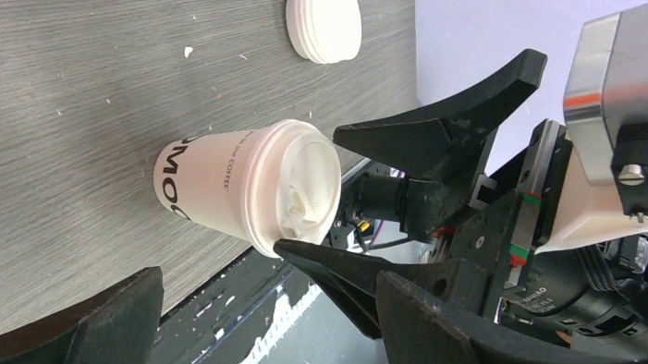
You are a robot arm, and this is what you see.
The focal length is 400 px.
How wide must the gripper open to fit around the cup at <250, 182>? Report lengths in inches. Best guess: 3.1 in.
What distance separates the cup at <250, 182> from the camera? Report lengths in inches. The cup at <250, 182> sits about 9.2 in away.
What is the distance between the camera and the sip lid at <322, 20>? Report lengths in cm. The depth is 38.3 cm.
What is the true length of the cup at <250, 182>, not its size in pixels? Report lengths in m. Estimated 0.130 m.
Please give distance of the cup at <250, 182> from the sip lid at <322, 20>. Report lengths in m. I'd say 0.236 m.
